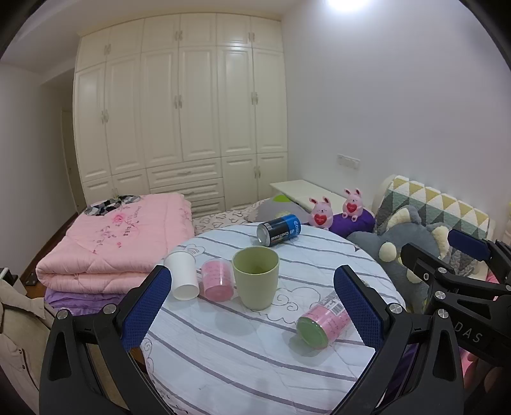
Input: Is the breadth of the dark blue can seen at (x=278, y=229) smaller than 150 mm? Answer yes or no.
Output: yes
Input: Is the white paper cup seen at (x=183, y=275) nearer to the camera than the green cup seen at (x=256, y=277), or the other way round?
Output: green cup
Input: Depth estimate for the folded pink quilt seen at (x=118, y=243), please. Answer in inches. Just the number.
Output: 31.5
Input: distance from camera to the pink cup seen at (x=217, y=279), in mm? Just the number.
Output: 335
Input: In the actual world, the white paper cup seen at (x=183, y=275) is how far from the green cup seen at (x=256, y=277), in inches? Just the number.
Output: 5.9
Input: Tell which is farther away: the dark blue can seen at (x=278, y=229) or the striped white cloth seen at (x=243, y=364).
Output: dark blue can
